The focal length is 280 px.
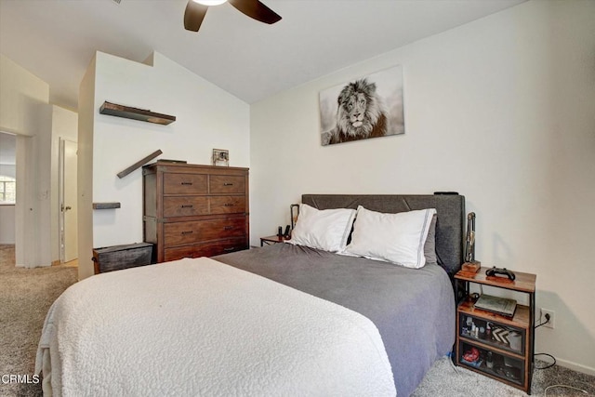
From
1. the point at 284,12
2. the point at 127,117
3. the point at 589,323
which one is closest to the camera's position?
the point at 589,323

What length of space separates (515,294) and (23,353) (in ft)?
11.7

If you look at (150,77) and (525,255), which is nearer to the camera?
(525,255)

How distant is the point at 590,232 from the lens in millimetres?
1705

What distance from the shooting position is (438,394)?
5.20 ft

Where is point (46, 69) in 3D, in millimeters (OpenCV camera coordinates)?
(-3477, -1793, 3842)

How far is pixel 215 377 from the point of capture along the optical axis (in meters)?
0.75

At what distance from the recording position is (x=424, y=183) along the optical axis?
238cm

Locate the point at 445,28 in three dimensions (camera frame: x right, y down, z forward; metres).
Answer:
(1.18, -1.36, 2.21)

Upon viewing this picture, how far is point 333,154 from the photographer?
3.05 meters

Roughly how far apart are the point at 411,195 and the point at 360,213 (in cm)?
45

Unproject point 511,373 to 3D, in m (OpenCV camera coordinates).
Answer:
(1.29, 1.05, 1.67)

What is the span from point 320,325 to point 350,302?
0.31 meters

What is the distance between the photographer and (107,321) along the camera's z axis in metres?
1.08

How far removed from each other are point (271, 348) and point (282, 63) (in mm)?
2909

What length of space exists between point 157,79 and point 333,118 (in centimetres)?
210

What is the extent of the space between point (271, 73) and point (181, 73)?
1.15m

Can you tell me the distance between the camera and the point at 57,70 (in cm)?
379

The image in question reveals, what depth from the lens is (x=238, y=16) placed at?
245 centimetres

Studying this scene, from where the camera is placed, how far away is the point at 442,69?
7.45 feet

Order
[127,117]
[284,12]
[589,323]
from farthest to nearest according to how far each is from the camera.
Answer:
[127,117] → [284,12] → [589,323]

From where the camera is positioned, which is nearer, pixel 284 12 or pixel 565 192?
pixel 565 192

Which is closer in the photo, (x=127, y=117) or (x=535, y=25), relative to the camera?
(x=535, y=25)
